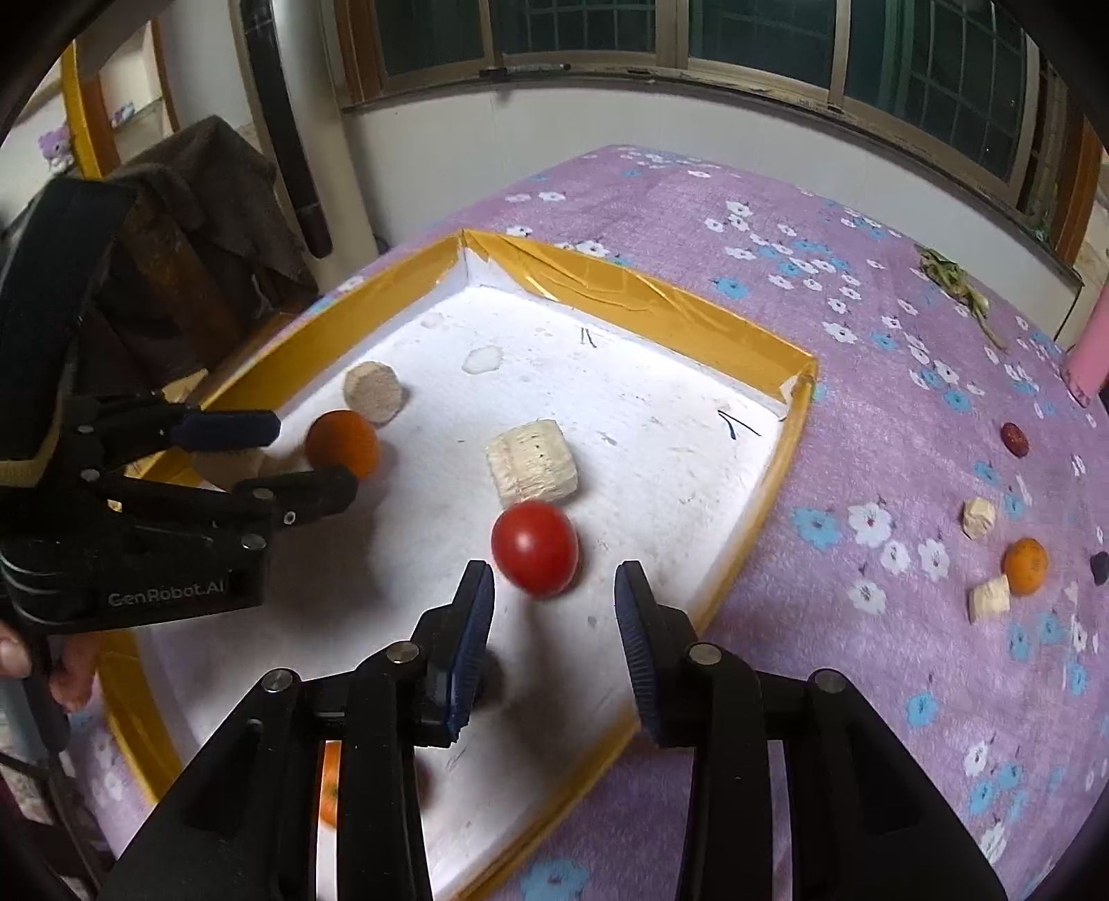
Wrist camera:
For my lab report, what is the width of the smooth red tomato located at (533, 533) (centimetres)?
roughly 2.8 centimetres
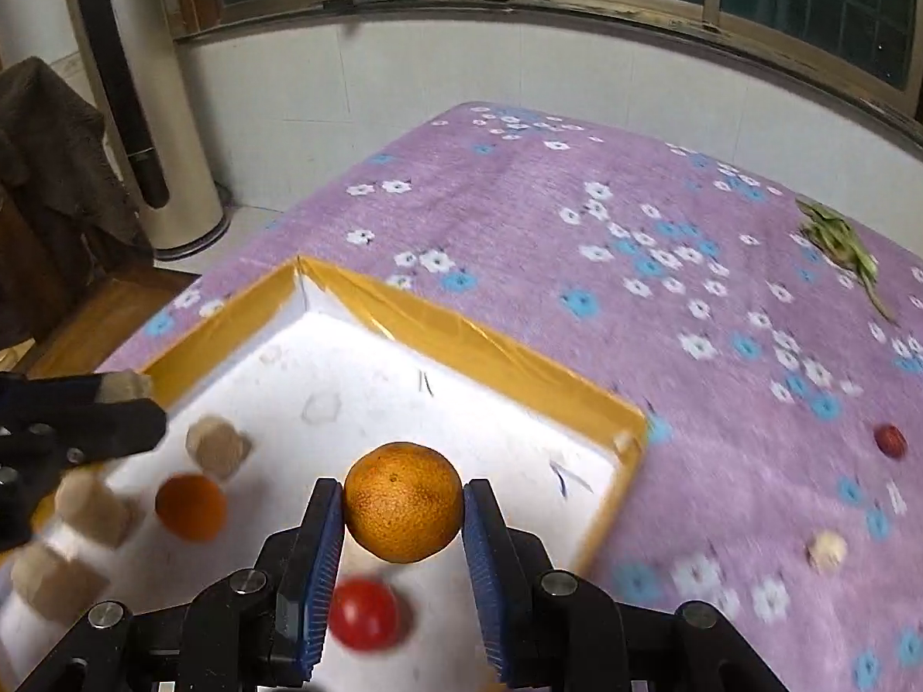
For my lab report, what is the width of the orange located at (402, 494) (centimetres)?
roughly 2.9 centimetres
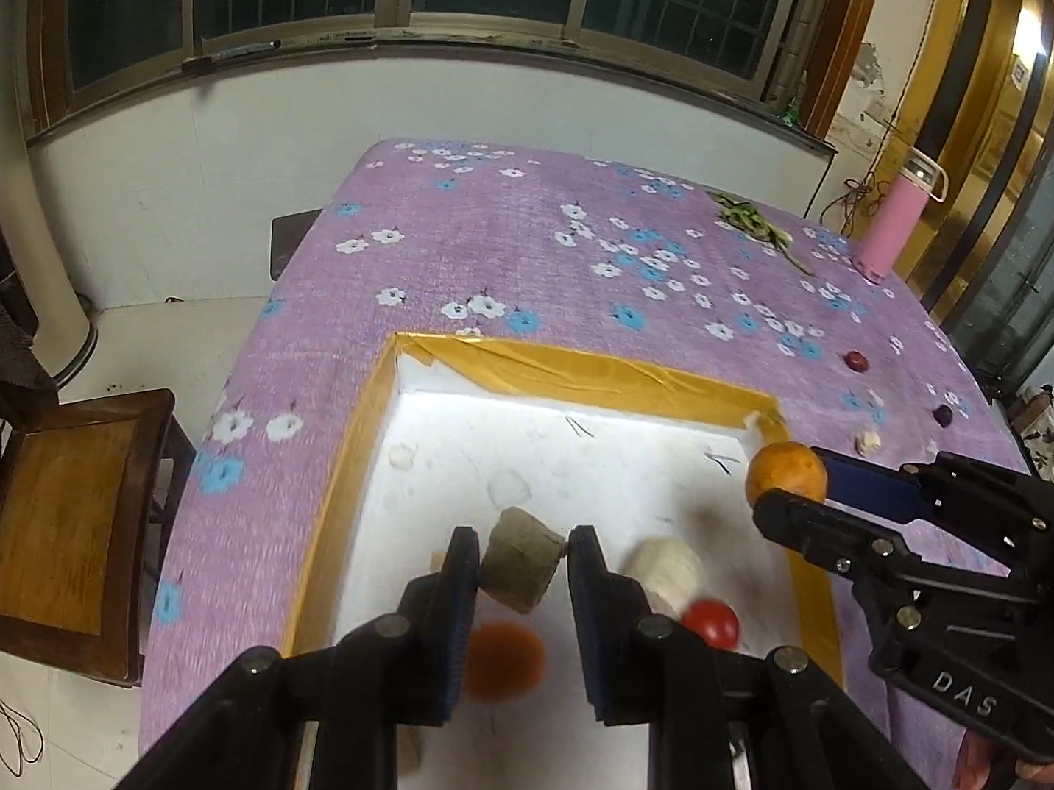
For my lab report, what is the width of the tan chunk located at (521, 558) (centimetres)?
roughly 1.8 centimetres
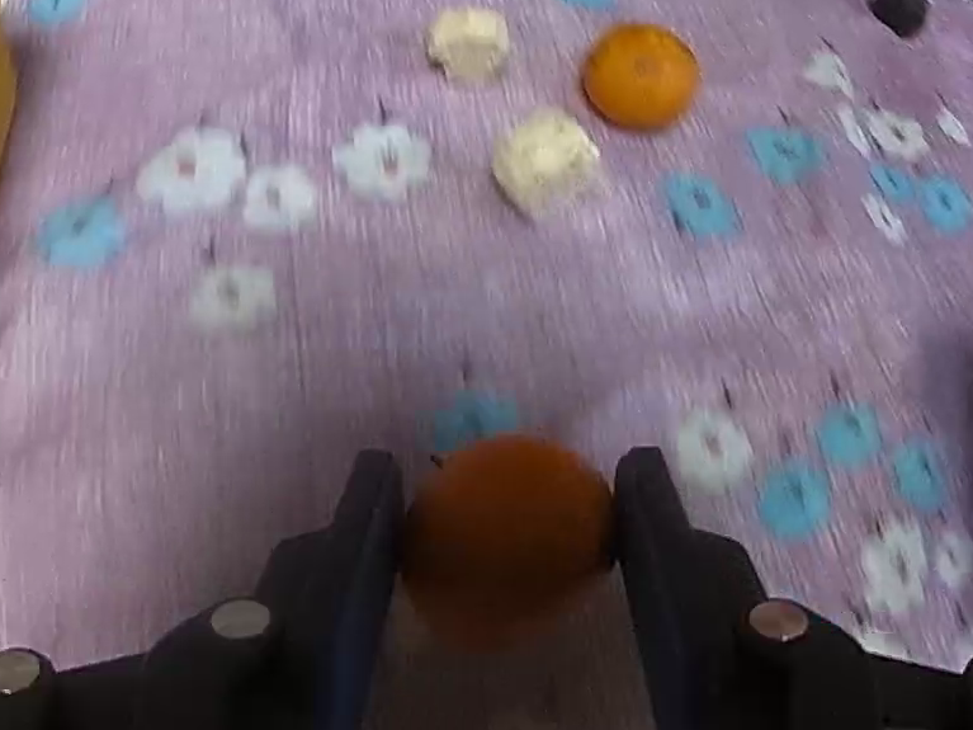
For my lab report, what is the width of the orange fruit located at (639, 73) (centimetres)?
roughly 3.1 centimetres
